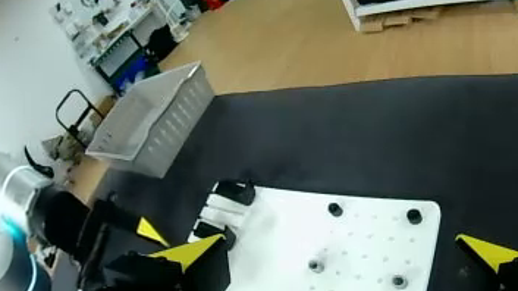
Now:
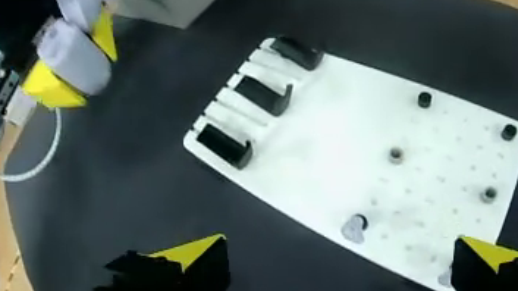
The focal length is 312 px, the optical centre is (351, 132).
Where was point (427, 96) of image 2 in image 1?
[336, 206]
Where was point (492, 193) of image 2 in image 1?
[400, 280]
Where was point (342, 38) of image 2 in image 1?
[276, 165]
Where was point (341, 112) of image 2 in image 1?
[274, 236]
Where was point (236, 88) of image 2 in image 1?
[196, 233]
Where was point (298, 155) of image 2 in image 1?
[247, 277]
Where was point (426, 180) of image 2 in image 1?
[344, 280]
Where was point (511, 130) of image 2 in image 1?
[416, 214]
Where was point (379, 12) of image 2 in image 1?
[301, 131]
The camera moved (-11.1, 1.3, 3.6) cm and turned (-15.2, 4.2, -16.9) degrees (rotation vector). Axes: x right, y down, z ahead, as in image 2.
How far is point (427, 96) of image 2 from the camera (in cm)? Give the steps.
Same point in image 1: (336, 206)
Lens distortion: small
With the camera's turn undone = (336, 206) rotated by (15.2, -4.2, 16.9) degrees = (305, 113)
Shift in x = 305 − 427 = -122 px
Pixels from centre = 305 − 351 = -46 px
Depth = (focal length × move right − pixels from centre × move ahead) ÷ shift = (312 × (-11.1) − (-46) × 3.6) ÷ (-122) = (-3463.2 − (-165.6)) ÷ (-122) = -3297.6 ÷ (-122) = 27.0 cm
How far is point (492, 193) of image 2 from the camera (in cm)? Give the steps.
Same point in image 1: (400, 280)
Lens distortion: too large to triangulate
Estimated depth ≈ 21.7 cm
